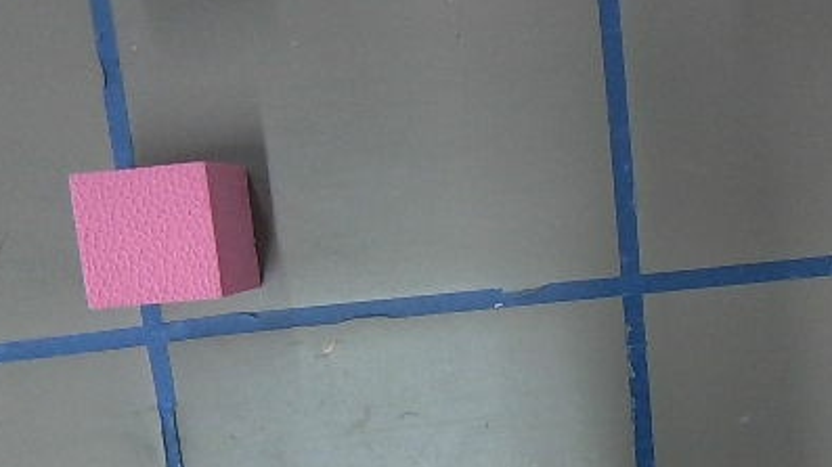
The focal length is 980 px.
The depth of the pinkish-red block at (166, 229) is 16.6in.
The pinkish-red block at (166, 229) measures 3.0in across.
